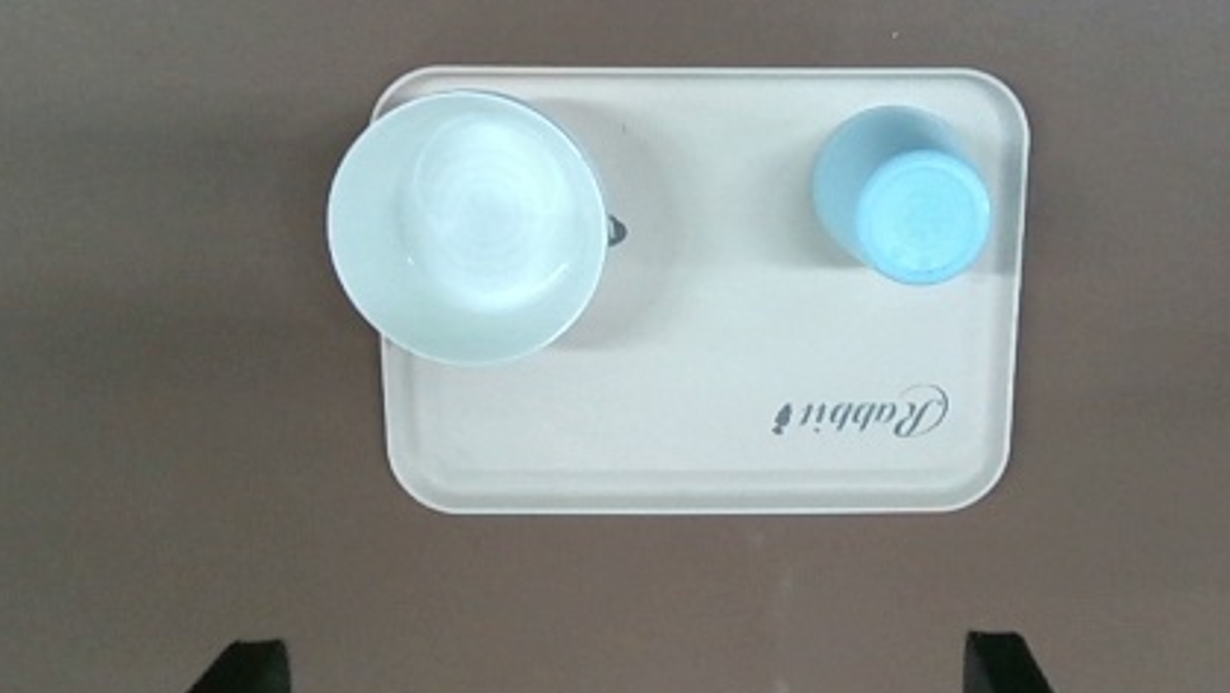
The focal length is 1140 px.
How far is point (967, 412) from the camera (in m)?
0.570
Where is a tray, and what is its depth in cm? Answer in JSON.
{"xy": [697, 406], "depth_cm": 56.7}
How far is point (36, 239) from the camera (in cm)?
54.7
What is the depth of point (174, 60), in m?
0.531
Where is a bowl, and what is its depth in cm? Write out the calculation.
Pixel: (471, 224)
Endpoints: (327, 229), (609, 229)
Apparent span = 609 - 327 = 282 px
True span ≈ 12.3 cm
Distance = focal length · true span / apparent span = 1140 · 12.3 / 282 = 49.7 cm
